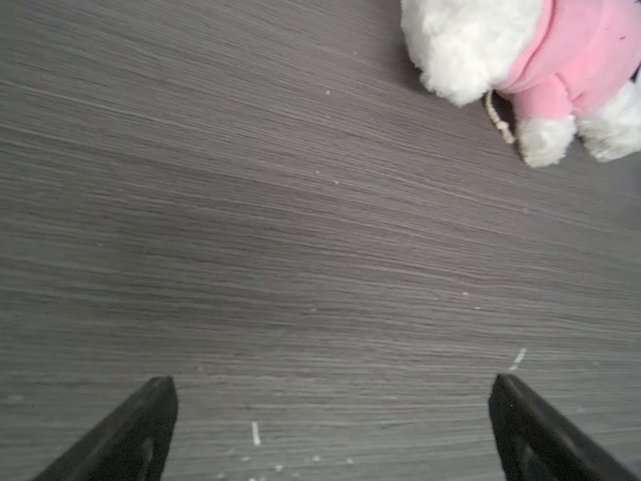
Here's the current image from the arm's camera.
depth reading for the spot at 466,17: 224 mm.
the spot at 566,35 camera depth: 240 mm.
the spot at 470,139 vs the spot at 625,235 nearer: The spot at 470,139.
